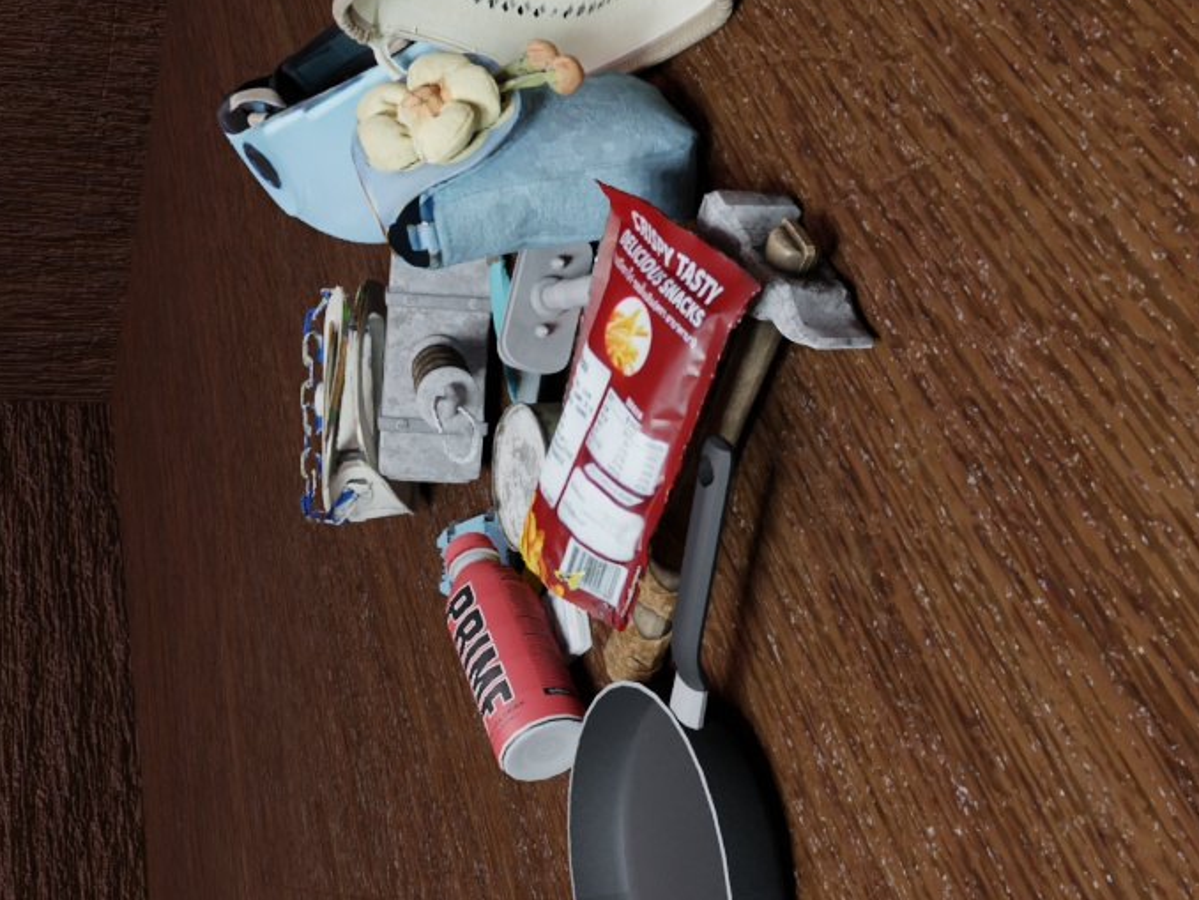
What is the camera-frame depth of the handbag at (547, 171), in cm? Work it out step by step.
Edges: (373, 208), (698, 134)
Actual span parallel to the image plane ~ 18.6 cm
Apparent span = sqrt((698 - 373)**2 + (208 - 134)**2) = 333 px
Focal length ~ 1620 px
Distance = focal length * actual span / apparent span = 1620 * 18.6 / 333 = 90.5 cm
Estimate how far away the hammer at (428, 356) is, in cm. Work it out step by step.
Edges: (443, 268), (433, 483)
Actual span parallel to the image plane ~ 14.6 cm
Apparent span = sqrt((443 - 433)**2 + (483 - 268)**2) = 215 px
Distance = focal length * actual span / apparent span = 1620 * 14.6 / 215 = 110.0 cm
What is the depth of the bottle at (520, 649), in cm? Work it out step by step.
Edges: (464, 520), (558, 776)
Actual span parallel to the image plane ~ 17.8 cm
Apparent span = sqrt((558 - 464)**2 + (776 - 520)**2) = 273 px
Distance = focal length * actual span / apparent span = 1620 * 17.8 / 273 = 105.6 cm
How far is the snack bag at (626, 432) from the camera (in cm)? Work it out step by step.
Edges: (687, 229), (545, 585)
Actual span parallel to the image plane ~ 19.5 cm
Apparent span = sqrt((687 - 545)**2 + (585 - 229)**2) = 383 px
Distance = focal length * actual span / apparent span = 1620 * 19.5 / 383 = 82.5 cm
